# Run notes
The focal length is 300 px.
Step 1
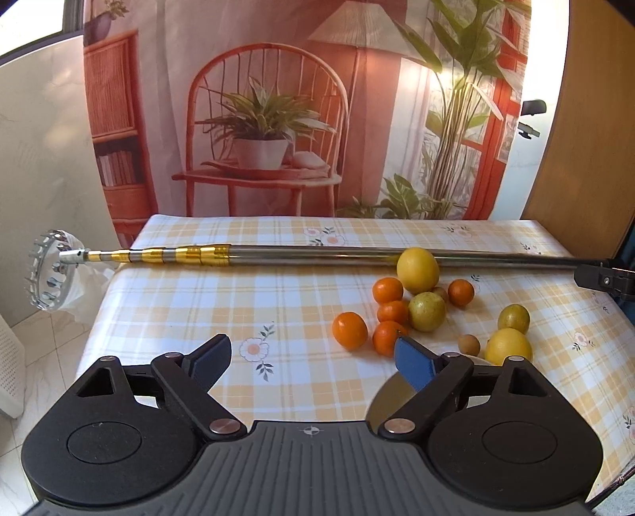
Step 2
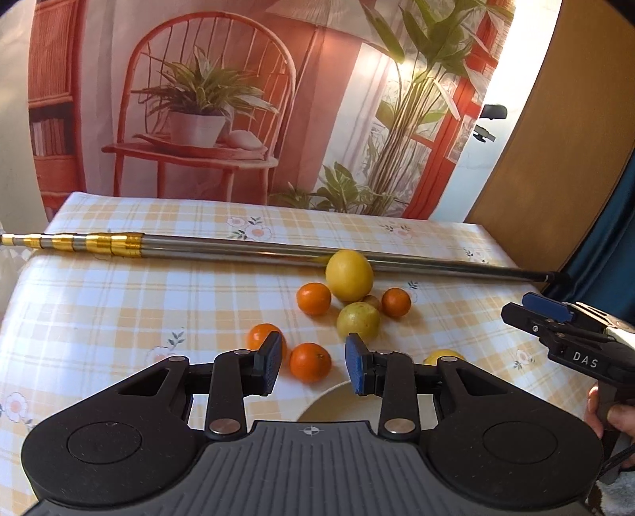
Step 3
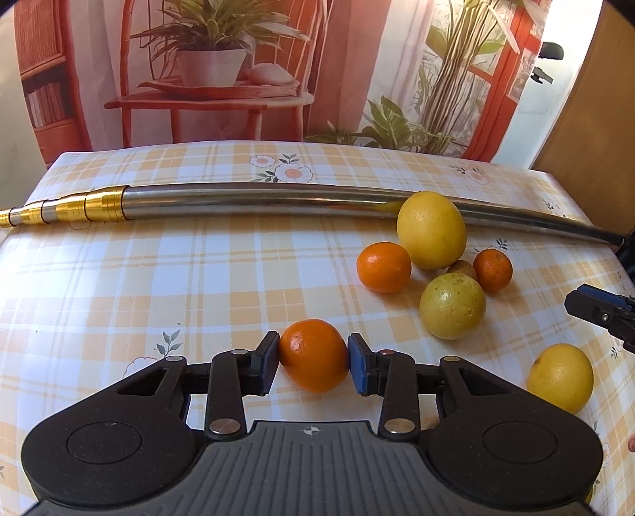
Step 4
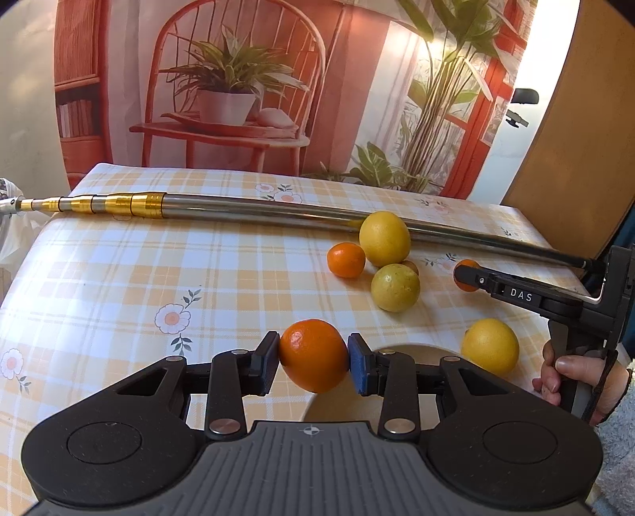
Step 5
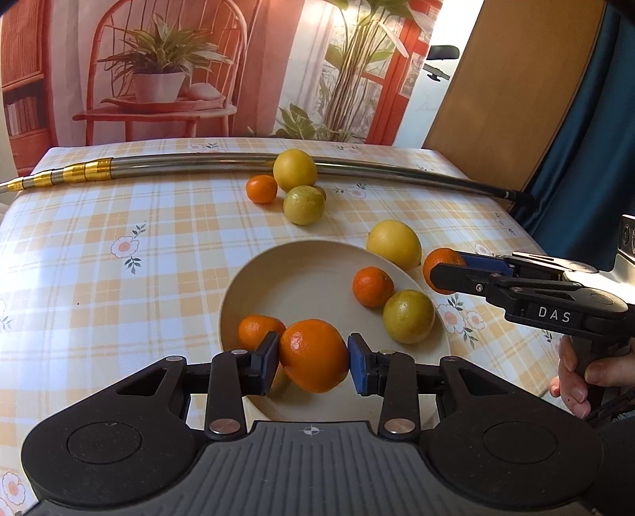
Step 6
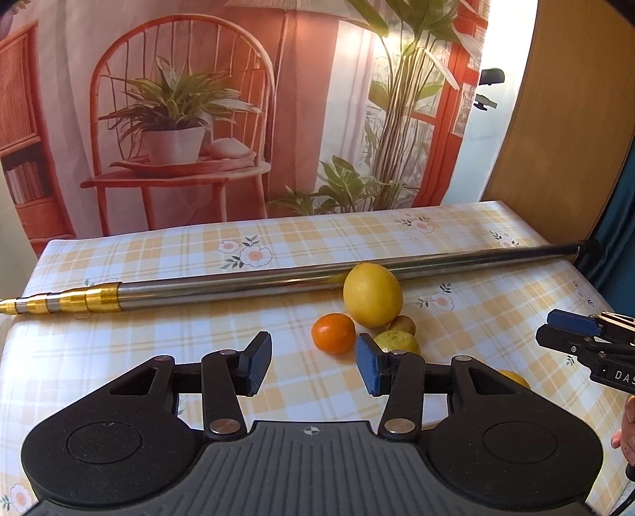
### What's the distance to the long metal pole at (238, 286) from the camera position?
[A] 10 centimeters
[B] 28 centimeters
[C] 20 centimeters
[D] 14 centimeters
B

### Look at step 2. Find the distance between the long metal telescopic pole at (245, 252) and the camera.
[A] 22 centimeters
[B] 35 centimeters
B

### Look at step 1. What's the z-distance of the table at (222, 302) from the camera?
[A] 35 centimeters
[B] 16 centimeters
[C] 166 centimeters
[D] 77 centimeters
A

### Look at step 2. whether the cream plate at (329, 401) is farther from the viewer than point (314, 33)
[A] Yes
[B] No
B

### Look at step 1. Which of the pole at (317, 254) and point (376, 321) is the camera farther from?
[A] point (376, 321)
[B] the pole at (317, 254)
B

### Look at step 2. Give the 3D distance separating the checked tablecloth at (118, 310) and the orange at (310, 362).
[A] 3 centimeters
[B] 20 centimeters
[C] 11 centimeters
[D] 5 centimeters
B

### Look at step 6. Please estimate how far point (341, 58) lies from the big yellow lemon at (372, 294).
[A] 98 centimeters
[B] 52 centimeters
B

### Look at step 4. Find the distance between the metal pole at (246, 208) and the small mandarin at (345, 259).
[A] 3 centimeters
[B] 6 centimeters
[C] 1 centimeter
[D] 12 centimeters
D

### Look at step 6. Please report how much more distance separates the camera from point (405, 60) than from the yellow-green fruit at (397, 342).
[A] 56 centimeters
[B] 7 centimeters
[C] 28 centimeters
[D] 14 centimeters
C

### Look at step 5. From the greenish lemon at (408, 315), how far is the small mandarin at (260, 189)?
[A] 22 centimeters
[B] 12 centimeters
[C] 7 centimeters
A

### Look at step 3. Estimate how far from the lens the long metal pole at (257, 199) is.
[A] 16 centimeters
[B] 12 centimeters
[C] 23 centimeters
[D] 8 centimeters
C

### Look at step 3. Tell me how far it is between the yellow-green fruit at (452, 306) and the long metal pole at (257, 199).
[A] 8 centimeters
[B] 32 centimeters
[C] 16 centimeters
C

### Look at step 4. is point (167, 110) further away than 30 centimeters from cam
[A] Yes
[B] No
A

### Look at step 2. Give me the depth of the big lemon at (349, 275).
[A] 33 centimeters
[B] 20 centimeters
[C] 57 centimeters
A

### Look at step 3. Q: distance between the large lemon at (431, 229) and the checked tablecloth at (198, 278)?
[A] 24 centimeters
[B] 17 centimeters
B

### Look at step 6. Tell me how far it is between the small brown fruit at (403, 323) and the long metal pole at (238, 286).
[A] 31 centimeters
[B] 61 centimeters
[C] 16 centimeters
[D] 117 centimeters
C

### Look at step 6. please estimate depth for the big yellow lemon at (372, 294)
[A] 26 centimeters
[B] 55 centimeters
A

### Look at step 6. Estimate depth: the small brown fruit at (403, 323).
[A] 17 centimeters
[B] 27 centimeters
B

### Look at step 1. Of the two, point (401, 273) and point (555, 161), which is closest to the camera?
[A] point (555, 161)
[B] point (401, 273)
B

